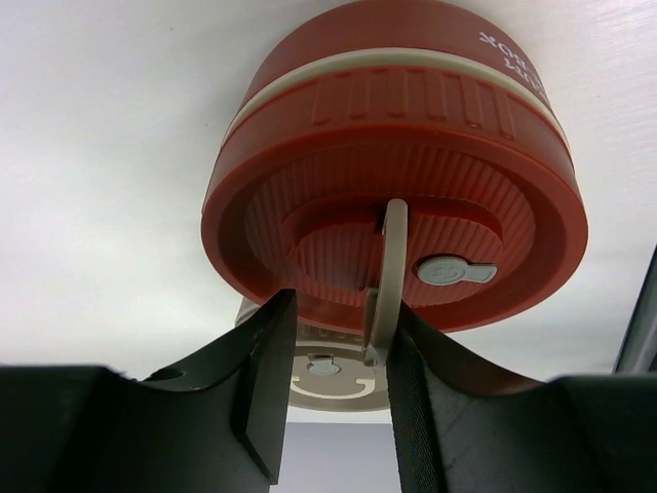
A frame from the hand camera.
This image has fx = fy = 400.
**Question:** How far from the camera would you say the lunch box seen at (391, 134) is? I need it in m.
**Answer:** 0.085 metres.

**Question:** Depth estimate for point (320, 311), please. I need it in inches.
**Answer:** 6.1 inches.

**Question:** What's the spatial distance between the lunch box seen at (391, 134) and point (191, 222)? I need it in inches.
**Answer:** 6.7 inches.

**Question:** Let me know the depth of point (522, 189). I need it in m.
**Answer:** 0.099 metres.

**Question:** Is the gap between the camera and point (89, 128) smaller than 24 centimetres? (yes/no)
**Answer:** Yes.

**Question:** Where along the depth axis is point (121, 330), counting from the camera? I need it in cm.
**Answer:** 38.2 centimetres.

